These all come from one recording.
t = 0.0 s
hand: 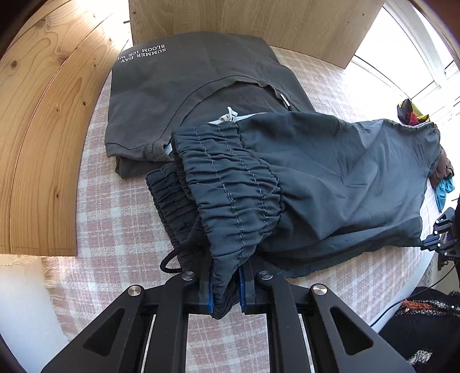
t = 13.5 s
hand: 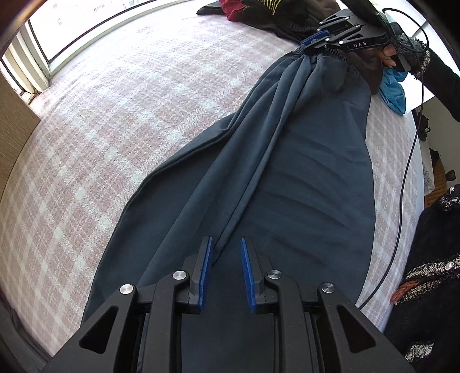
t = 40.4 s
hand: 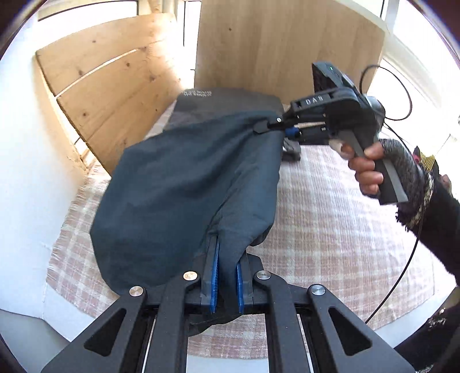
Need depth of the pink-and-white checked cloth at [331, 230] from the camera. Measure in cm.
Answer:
23.1 cm.
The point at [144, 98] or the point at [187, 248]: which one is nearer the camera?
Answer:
The point at [187, 248] is closest.
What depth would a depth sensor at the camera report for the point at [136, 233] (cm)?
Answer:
The depth is 15.5 cm.
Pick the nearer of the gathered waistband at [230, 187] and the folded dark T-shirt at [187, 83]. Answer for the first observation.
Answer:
The gathered waistband is closest.
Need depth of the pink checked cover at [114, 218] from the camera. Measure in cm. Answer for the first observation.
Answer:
It's about 16.6 cm away.
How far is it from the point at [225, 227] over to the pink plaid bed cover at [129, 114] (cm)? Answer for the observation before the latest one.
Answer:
That's roughly 16.3 cm.
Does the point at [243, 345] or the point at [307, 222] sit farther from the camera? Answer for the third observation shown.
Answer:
The point at [307, 222] is the farther one.
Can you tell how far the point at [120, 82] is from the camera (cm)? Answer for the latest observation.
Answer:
21.8 cm or so.
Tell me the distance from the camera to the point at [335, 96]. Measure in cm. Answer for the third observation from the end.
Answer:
27.4 cm.
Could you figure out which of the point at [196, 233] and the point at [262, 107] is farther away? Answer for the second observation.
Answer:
The point at [262, 107] is deeper.
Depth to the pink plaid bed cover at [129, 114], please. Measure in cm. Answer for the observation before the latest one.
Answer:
Around 16.5 cm.
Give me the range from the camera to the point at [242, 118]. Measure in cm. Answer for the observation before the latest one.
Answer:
15.9 cm.
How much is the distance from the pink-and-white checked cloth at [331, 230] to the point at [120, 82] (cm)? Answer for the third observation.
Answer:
The distance is about 42.3 cm.
